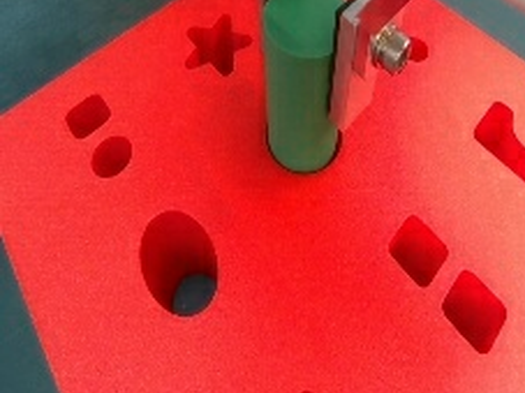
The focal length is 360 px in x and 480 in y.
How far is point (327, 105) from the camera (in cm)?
13.7
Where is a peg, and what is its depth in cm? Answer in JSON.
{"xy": [301, 79], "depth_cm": 12.6}
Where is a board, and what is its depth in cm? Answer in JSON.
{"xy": [139, 158], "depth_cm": 16.3}
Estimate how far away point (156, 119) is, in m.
0.174
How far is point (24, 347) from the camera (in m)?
0.172
